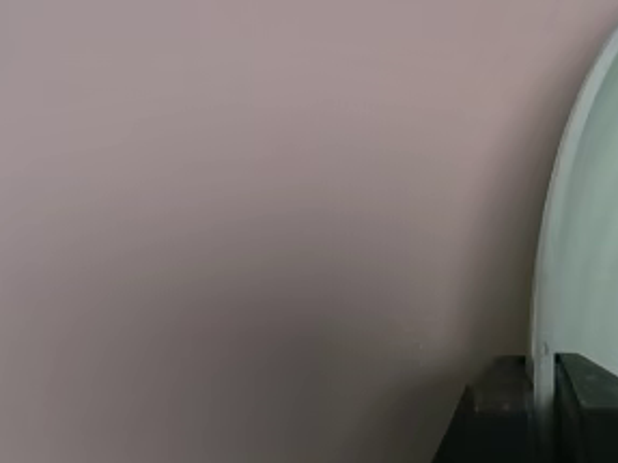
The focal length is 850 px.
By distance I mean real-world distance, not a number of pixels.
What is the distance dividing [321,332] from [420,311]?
17 millimetres

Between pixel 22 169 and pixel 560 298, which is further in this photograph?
pixel 22 169

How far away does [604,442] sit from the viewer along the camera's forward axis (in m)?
0.089

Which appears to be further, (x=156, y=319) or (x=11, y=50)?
(x=11, y=50)

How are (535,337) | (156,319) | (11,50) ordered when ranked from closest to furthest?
(535,337)
(156,319)
(11,50)

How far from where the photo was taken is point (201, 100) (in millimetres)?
159

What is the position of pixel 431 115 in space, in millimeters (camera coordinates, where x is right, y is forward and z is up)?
(23, 156, 21)

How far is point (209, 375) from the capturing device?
0.139 m

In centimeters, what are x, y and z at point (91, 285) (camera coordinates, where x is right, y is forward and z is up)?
(-3.5, 14.6, -0.9)

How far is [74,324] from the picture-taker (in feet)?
0.471

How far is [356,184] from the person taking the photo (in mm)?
151

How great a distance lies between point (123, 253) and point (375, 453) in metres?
0.054

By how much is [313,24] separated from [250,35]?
0.039ft

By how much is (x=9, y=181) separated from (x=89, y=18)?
0.035 m

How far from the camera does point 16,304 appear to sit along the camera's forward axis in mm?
145

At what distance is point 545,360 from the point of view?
0.372 ft

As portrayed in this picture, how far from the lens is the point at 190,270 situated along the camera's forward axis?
0.146 metres

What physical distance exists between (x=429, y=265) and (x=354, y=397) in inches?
1.03

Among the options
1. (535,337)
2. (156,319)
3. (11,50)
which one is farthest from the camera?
(11,50)

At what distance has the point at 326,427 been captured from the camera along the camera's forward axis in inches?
5.30

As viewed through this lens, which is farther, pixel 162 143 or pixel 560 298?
pixel 162 143

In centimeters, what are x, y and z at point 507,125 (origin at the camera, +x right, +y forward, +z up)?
(3.7, 15.5, 1.9)
